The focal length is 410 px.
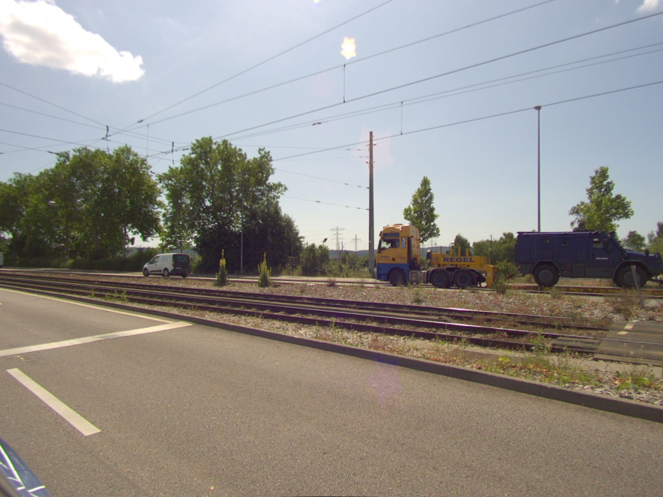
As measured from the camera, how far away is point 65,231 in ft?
230

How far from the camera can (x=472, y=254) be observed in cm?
2349

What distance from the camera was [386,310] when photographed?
473 inches

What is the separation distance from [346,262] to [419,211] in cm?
753

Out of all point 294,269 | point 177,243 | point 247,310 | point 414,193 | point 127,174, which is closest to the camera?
point 247,310

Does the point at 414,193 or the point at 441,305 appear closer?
the point at 441,305

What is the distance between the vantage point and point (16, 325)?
861cm

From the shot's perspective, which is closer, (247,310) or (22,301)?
(247,310)

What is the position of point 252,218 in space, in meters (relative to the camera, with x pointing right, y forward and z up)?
(-7.86, 41.36, 2.92)

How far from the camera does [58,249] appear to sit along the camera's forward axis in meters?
70.9

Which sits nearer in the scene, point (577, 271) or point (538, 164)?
point (577, 271)

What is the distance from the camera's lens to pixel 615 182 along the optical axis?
93.0ft

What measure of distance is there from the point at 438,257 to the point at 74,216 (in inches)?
2138

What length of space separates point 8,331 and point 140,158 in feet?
182

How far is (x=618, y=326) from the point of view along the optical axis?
8658mm

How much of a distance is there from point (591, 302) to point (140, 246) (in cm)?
5332

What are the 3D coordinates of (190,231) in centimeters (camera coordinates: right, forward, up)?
(-1654, 4854, 194)

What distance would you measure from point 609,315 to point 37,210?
266 feet

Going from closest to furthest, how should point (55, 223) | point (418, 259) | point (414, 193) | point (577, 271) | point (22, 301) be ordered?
point (22, 301), point (577, 271), point (418, 259), point (414, 193), point (55, 223)

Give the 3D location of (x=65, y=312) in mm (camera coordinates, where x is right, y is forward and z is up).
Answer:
(-6688, 10383, -1569)

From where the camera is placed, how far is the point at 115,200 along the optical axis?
53.8m

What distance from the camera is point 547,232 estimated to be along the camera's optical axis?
2197 centimetres

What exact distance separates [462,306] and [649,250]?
41.7ft
